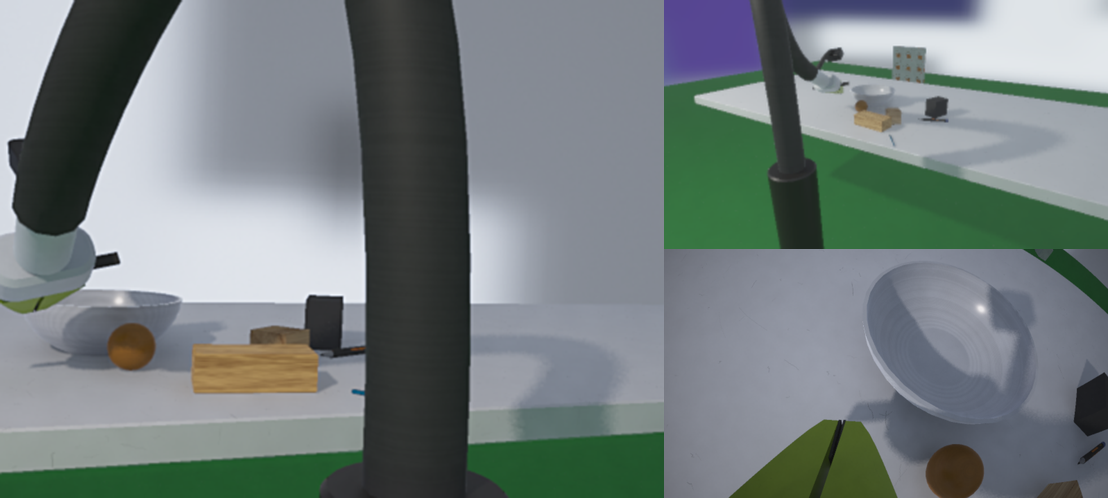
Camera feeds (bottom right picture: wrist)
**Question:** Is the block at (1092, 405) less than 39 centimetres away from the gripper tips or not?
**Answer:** yes

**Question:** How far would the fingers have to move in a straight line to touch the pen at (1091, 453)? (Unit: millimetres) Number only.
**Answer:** 313

